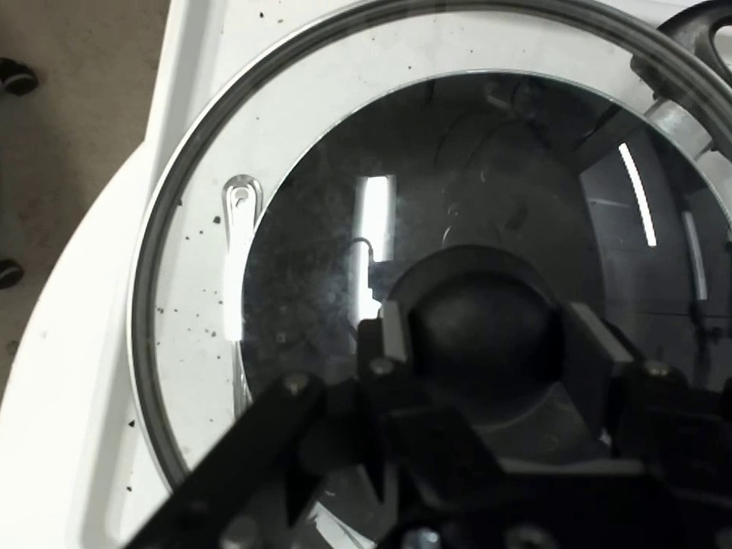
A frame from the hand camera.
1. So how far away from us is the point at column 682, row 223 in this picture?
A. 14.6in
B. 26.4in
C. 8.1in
C. 8.1in
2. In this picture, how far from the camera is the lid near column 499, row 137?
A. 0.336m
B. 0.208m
B. 0.208m
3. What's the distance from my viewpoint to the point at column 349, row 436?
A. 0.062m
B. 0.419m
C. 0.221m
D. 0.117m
D. 0.117m
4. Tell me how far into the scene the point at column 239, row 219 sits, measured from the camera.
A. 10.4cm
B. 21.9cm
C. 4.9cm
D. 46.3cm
B. 21.9cm
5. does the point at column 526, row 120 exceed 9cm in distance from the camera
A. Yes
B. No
A. Yes
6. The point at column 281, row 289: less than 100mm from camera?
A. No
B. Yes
A. No
